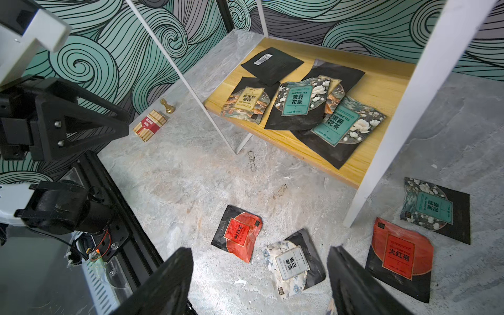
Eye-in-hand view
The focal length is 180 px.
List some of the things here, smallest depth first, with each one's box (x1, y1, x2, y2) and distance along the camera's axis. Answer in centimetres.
black packet: [292, 96, 386, 169]; 20.6 cm
green tea packet: [292, 96, 386, 169]; 21.4 cm
black packet: [264, 59, 365, 131]; 23.5 cm
wooden shelf: [204, 38, 415, 188]; 23.6 cm
green tea packet: [274, 78, 330, 116]; 25.3 cm
red tea packet: [366, 218, 433, 303]; 27.1 cm
black packet: [400, 177, 471, 245]; 27.1 cm
black packet: [261, 228, 326, 299]; 29.3 cm
black packet: [241, 47, 304, 86]; 30.7 cm
red tea packet: [211, 205, 262, 263]; 35.3 cm

